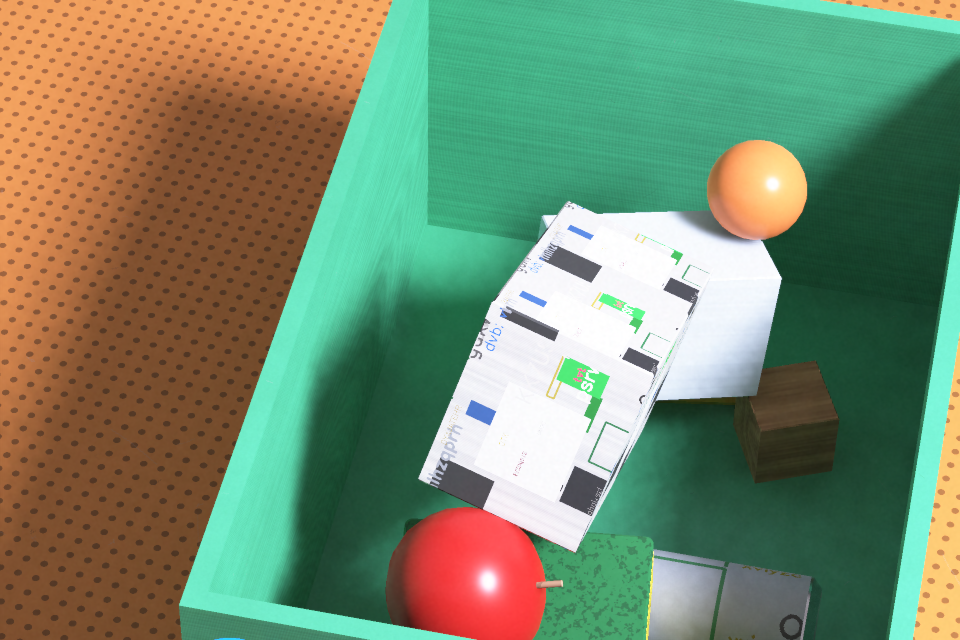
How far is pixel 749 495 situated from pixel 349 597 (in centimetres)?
18.4

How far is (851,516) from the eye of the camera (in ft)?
4.627

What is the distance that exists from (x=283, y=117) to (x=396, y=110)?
20.1 centimetres

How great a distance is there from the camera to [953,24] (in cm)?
138.2

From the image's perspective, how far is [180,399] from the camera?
145.6 centimetres

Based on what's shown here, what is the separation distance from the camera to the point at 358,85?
1.601 m

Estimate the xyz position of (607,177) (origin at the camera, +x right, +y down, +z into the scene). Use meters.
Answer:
(0.059, -0.066, 1.483)

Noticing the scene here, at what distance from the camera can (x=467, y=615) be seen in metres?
1.209

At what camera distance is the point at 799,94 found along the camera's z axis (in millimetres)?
1422

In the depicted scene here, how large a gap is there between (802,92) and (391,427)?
0.235 m

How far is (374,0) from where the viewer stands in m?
1.645

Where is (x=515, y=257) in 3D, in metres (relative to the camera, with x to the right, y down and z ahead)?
(0.017, -0.029, 1.516)

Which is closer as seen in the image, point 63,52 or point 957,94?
point 957,94

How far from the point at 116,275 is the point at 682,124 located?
0.276 meters

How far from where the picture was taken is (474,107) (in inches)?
57.83

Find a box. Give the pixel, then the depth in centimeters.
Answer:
[565,375], 120.8 centimeters

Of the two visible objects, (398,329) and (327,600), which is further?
(398,329)

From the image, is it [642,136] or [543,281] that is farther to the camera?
[642,136]
